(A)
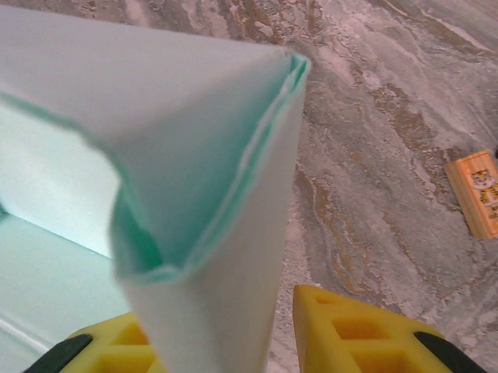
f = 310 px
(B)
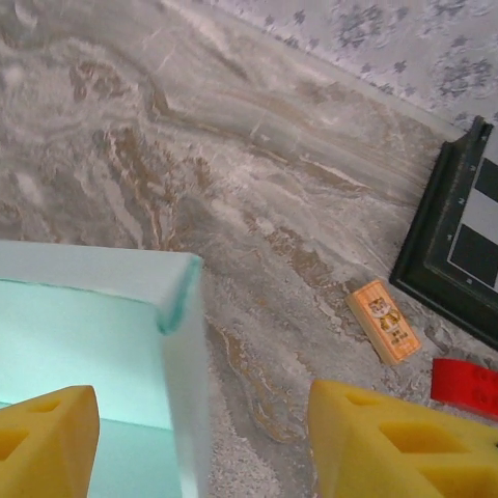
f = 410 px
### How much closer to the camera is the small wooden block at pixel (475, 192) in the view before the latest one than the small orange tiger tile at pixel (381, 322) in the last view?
3.6 inches

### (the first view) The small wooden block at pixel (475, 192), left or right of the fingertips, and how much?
6.3 inches right

